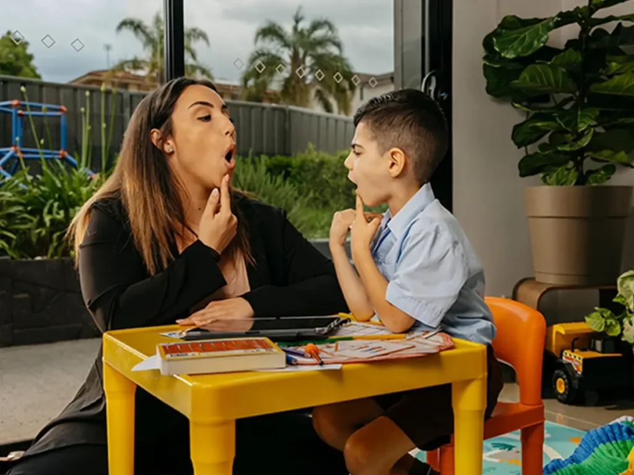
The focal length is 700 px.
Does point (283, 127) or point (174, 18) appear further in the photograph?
point (283, 127)

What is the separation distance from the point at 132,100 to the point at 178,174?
52.0 inches

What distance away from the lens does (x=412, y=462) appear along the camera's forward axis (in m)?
1.35

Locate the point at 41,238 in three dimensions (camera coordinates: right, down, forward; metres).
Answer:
(-1.15, 0.00, 2.92)

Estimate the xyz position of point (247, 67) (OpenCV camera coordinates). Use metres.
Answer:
(-0.24, -0.60, 2.46)

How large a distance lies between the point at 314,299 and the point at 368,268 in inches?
9.7

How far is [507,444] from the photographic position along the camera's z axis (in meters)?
2.09

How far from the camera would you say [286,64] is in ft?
8.50

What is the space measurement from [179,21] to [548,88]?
1474 mm

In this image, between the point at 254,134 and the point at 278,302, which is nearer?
the point at 278,302

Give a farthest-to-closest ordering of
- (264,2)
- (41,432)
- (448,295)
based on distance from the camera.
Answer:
1. (264,2)
2. (41,432)
3. (448,295)

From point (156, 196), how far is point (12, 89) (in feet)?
4.47

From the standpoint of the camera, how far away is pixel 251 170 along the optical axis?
2.62 metres

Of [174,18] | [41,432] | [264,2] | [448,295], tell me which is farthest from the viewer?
[264,2]

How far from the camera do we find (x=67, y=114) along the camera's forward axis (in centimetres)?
261

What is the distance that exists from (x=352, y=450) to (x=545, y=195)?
190 centimetres

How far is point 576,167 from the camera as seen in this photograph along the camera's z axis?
2814mm

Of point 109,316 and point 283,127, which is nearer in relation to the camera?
point 109,316

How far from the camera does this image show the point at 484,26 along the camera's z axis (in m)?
3.05

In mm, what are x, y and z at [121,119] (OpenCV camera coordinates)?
(-741, -449, 2666)

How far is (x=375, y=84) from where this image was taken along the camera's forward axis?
2.87 m

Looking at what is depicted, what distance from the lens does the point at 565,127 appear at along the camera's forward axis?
2699 millimetres

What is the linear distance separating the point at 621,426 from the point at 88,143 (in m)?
2.07
